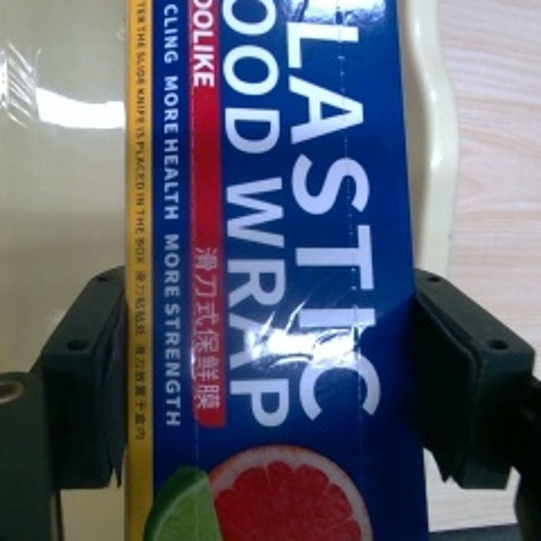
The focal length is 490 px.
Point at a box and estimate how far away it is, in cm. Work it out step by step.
Pixel: (276, 456)
Edges: (129, 270), (411, 270)
Size in pixels = 411 - 129 = 282 px
Actual size ≈ 5.1 cm
Distance = focal length × actual size / size in pixels = 490 × 5.1 / 282 = 8.9 cm
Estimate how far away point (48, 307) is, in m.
0.258
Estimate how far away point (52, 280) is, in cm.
25.6
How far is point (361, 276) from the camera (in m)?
0.089
